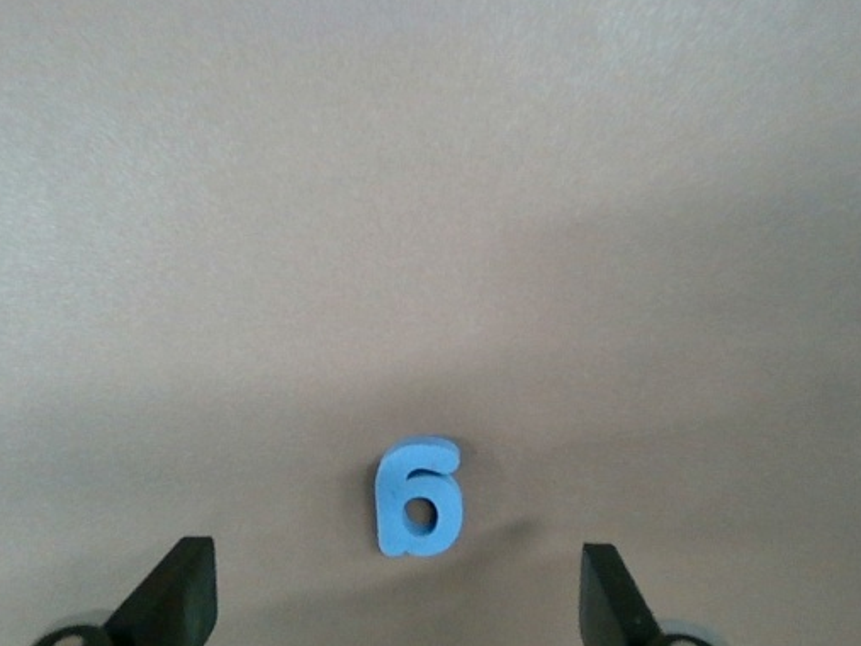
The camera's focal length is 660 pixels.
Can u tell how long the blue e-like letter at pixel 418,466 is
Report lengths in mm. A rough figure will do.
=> 33 mm
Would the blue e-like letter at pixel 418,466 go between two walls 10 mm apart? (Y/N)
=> N
